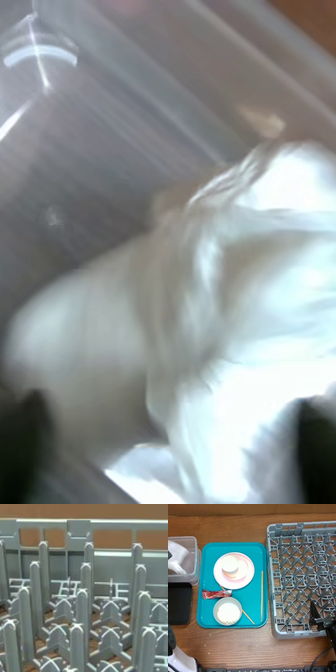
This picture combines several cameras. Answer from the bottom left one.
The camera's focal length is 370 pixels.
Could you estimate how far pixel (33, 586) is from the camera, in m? 0.420 meters
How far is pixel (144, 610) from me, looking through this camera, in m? 0.371 meters
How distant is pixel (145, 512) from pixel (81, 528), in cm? 16.1 centimeters
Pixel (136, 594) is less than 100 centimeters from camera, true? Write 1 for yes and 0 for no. 1
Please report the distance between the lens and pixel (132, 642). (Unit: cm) 39.6 centimeters
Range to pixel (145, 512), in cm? 58.4 centimeters
